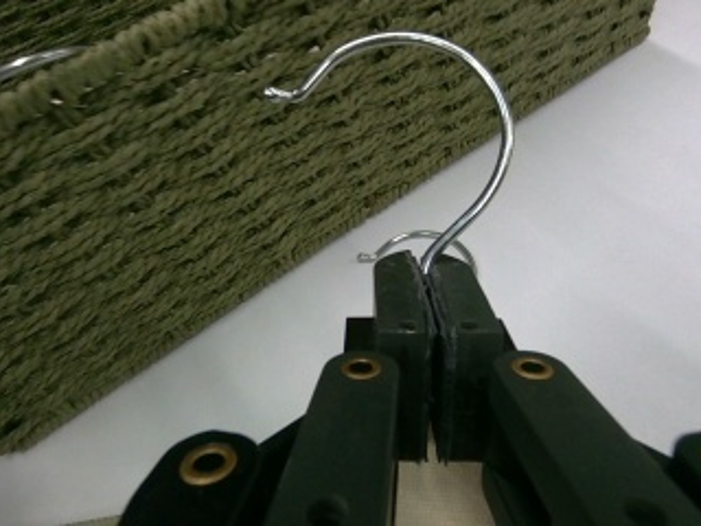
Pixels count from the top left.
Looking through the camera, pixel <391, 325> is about 0.082 meters away.
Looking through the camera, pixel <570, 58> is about 0.226 meters away.
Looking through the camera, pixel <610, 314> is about 0.176 meters away.
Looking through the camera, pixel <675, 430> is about 0.149 meters away.
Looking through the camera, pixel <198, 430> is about 0.192 meters away.
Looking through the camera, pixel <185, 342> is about 0.217 meters away.
